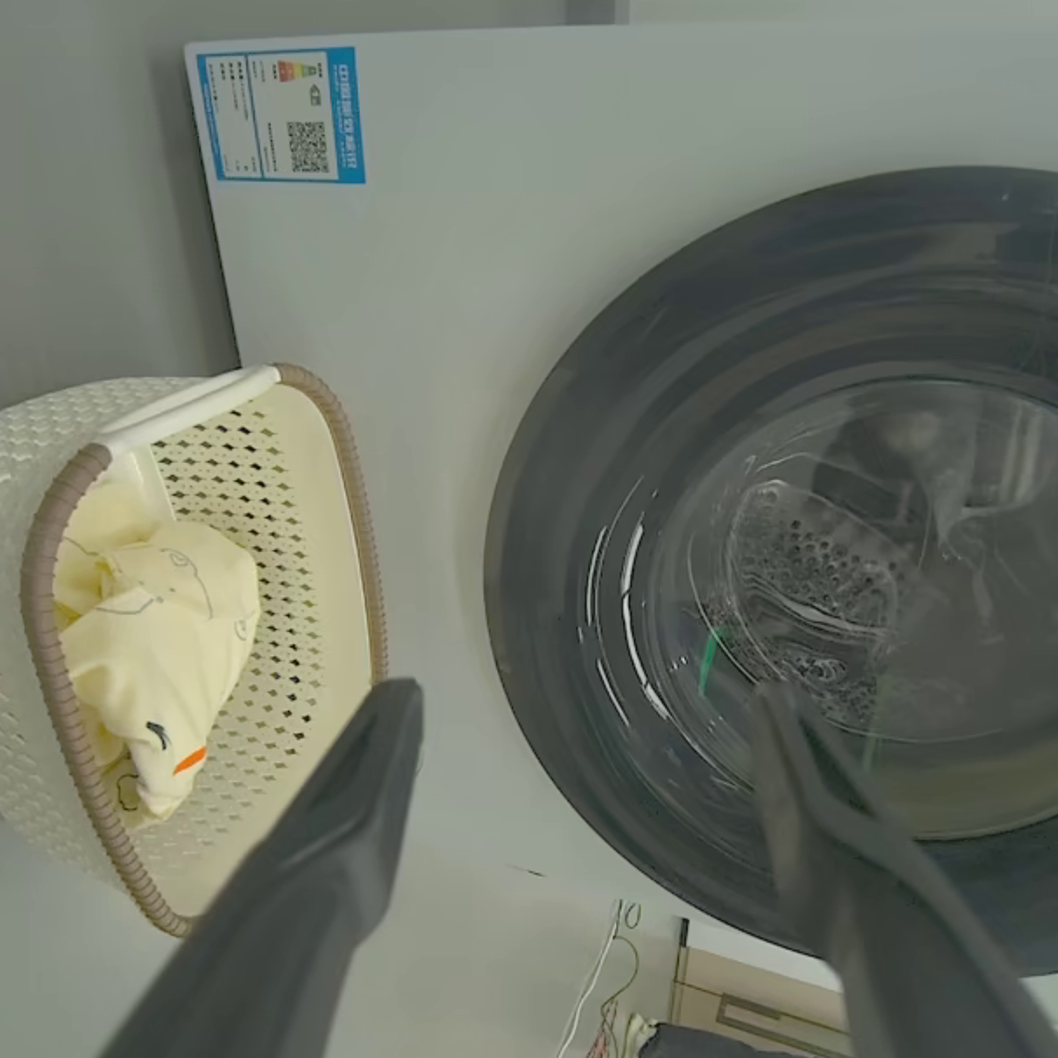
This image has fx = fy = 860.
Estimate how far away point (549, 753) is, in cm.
54.5
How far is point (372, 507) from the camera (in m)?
0.534
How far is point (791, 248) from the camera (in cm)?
36.9
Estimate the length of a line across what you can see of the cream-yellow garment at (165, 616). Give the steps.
Actual size ≈ 14.3 cm
Opposite edges: (111, 763), (199, 526)
Size in pixels = √((199 - 111)² + (763 - 526)²) = 253 px
